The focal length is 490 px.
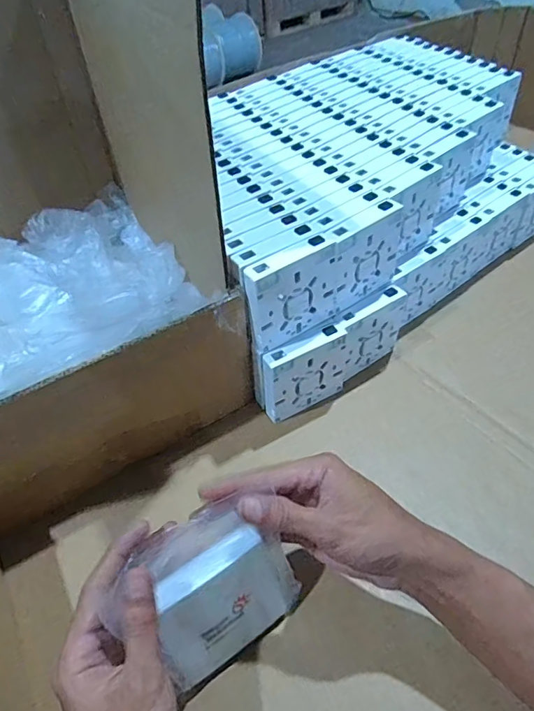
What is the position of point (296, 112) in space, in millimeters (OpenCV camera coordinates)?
(36, -302, 611)

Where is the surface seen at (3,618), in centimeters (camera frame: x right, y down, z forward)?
(-20.3, 20.2, 37.9)

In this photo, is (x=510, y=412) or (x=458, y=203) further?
(x=458, y=203)

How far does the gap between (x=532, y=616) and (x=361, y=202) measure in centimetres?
35.5

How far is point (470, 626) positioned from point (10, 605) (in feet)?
1.119

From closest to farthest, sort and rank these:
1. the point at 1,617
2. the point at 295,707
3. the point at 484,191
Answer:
the point at 295,707, the point at 1,617, the point at 484,191

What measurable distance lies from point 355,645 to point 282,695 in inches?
2.49

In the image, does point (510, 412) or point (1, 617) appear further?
point (510, 412)

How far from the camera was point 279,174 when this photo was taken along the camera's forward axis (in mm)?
511

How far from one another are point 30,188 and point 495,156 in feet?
2.009

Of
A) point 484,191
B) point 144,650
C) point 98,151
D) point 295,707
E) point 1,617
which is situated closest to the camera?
point 144,650

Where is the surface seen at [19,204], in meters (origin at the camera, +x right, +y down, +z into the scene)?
(-0.279, -0.170, 0.556)

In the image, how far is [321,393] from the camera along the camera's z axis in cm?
52.0

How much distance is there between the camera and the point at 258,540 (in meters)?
0.336

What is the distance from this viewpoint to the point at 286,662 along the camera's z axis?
0.361 meters

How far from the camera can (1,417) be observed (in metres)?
0.358

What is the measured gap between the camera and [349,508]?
32.2 centimetres

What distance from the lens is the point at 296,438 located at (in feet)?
1.645

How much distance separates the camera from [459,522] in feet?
1.420

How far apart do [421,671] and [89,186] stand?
1.920 feet

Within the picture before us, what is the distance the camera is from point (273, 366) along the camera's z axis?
1.485ft

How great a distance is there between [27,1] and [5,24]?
0.099 feet

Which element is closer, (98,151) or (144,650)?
(144,650)
